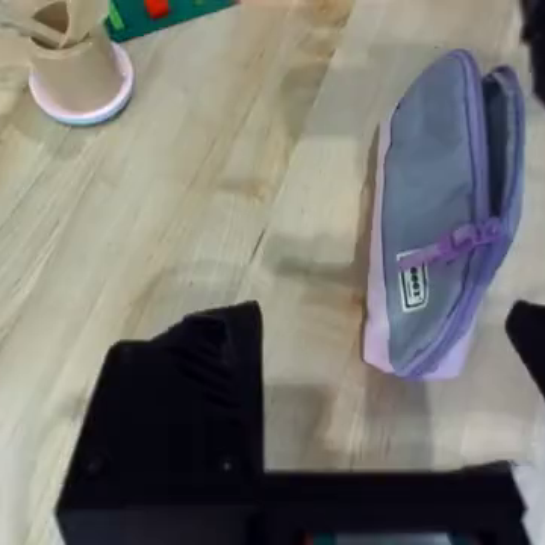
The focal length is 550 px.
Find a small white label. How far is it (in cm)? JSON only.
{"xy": [414, 282], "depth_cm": 34.5}
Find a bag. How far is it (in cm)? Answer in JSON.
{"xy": [451, 130], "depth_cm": 36.1}
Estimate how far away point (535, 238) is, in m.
0.432
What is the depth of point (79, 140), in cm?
43.3
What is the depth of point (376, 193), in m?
0.418
